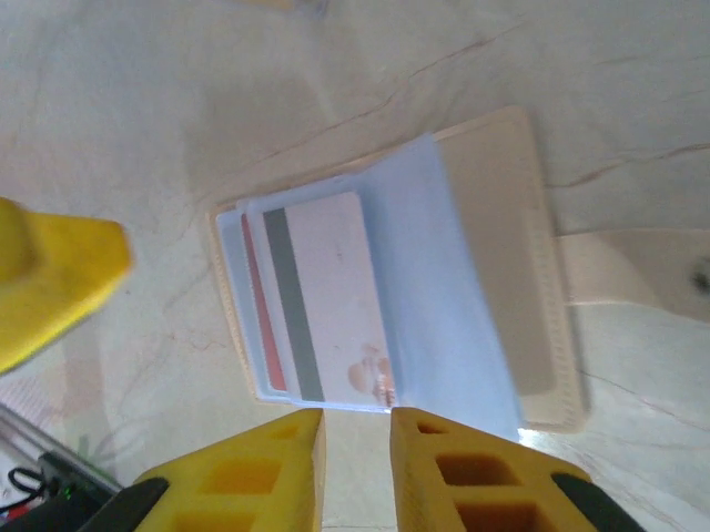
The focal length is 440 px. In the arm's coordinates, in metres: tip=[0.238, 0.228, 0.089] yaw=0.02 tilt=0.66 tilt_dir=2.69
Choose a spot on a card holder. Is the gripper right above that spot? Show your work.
Card holder: at (499, 278)
Going straight down, the gripper lands at: (479, 334)
Error right in the image: about 0.005 m
Error up in the image: about 0.021 m
Image right, in the arm's axes = (cos(yaw), sin(yaw)) = (cos(0.02), sin(0.02)) = (1.000, 0.020)
Image up, in the arm's axes = (-sin(yaw), cos(yaw)) = (-0.020, 1.000)
Move = error right * image right + error up * image up = 0.005 * (1.000, 0.020) + 0.021 * (-0.020, 1.000) = (0.005, 0.021) m
Target = tip + move = (0.238, 0.228) + (0.005, 0.021) = (0.243, 0.249) m
Length of the move = sqrt(0.005^2 + 0.021^2) = 0.022 m
Lined up (within 0.02 m)? 0.022 >= 0.02, so no
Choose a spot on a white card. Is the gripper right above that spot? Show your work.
White card: at (332, 290)
Going straight down, the gripper lands at: (479, 334)
Error right in the image: about -0.059 m
Error up in the image: about 0.011 m
Image right, in the arm's axes = (cos(yaw), sin(yaw)) = (cos(0.02), sin(0.02)) = (1.000, 0.020)
Image up, in the arm's axes = (-sin(yaw), cos(yaw)) = (-0.020, 1.000)
Move = error right * image right + error up * image up = -0.059 * (1.000, 0.020) + 0.011 * (-0.020, 1.000) = (-0.059, 0.010) m
Target = tip + move = (0.238, 0.228) + (-0.059, 0.010) = (0.179, 0.238) m
Length of the move = sqrt((-0.059)^2 + 0.010^2) = 0.060 m
Lined up (within 0.02 m)? 0.060 >= 0.02, so no
